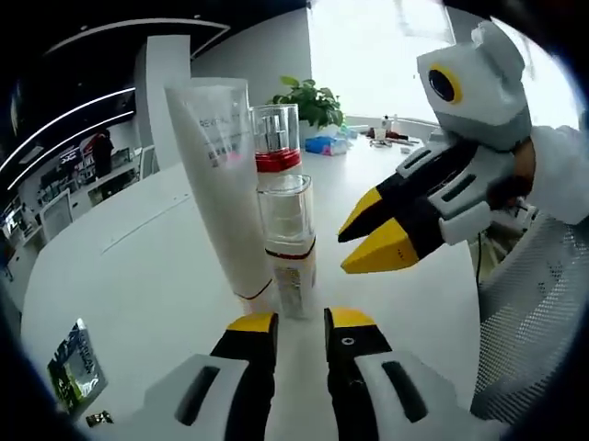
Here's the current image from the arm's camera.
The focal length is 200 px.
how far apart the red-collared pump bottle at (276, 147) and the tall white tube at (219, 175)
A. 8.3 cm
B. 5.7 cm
B. 5.7 cm
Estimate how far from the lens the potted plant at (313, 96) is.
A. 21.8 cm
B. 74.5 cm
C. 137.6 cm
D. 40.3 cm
B. 74.5 cm
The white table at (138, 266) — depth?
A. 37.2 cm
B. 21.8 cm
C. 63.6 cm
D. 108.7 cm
B. 21.8 cm
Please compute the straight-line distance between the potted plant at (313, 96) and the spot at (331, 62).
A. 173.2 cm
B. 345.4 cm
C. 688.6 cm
A. 173.2 cm
